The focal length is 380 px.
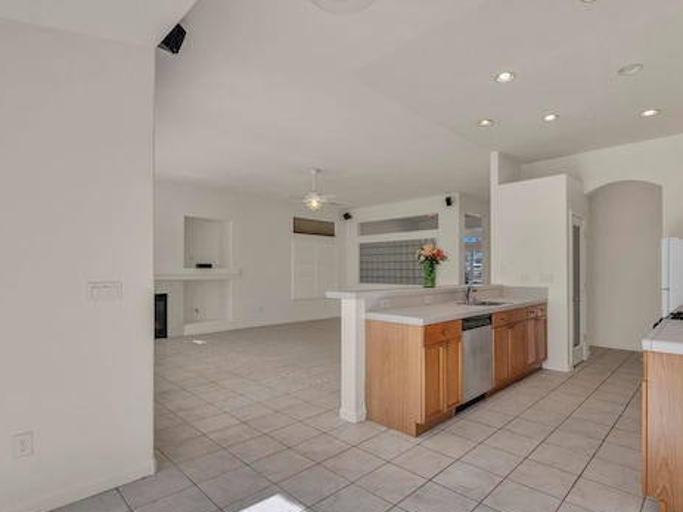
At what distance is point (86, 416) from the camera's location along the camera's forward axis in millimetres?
2189

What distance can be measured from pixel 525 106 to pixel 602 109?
787 mm

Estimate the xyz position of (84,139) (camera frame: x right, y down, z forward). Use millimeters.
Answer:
(-1385, -630, 2227)

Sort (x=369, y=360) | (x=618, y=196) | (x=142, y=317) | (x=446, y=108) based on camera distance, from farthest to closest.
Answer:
1. (x=618, y=196)
2. (x=446, y=108)
3. (x=369, y=360)
4. (x=142, y=317)

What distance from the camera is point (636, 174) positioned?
14.7 ft

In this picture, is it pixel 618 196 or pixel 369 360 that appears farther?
pixel 618 196

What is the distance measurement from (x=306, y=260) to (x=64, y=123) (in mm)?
7369

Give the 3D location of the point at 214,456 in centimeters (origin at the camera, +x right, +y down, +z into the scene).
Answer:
(-83, 134, 257)

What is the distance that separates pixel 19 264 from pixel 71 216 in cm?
33

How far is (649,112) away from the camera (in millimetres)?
3627

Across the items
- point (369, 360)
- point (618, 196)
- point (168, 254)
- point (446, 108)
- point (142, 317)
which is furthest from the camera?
point (168, 254)

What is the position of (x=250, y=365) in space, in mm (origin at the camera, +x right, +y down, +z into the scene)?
(-1173, 1446, 5080)

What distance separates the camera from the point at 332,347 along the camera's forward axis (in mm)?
6150

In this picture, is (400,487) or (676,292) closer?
(400,487)

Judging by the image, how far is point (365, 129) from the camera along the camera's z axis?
14.4ft

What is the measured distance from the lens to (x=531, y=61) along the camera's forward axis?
2.83 m

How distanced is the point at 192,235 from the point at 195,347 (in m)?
3.01

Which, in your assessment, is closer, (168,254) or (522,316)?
(522,316)

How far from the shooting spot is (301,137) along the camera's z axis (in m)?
4.74

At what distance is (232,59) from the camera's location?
118 inches

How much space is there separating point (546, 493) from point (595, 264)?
4654 millimetres

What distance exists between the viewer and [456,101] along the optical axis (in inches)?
141

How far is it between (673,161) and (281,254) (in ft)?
23.6
